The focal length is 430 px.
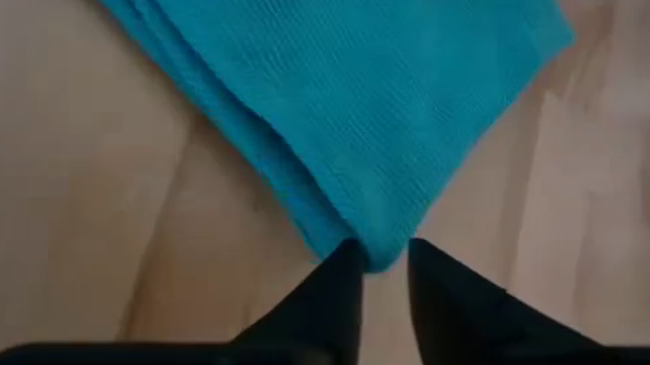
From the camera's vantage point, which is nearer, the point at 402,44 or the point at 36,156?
the point at 36,156

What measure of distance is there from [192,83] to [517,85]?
11.9 centimetres

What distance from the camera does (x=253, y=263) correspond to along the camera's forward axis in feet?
0.392

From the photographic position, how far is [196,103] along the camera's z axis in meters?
0.109

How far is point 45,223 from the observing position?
9.7 centimetres

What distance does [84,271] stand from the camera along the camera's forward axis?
0.100 metres

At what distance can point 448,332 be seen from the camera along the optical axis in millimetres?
71

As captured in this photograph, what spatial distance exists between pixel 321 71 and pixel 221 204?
1.83 inches

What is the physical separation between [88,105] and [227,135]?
3.1 cm

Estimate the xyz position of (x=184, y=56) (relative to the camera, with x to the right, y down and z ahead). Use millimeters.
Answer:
(-34, -31, 107)

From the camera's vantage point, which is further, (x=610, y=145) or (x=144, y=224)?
(x=610, y=145)

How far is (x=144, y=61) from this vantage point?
10.7 centimetres

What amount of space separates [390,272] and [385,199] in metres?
0.029

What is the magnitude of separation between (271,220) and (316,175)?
1.9cm

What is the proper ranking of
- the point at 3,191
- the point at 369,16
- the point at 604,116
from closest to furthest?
the point at 3,191 → the point at 369,16 → the point at 604,116

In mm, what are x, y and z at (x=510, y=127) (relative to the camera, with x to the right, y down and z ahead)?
(77, -23, 175)

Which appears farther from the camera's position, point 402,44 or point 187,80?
point 402,44

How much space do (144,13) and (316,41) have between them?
44 mm

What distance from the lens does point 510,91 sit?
6.25 inches

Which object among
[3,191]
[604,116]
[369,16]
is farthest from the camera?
[604,116]

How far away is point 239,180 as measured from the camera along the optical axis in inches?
4.62

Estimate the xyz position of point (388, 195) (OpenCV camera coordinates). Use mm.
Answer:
(19, 4, 129)

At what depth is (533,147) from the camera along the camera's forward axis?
0.597 feet
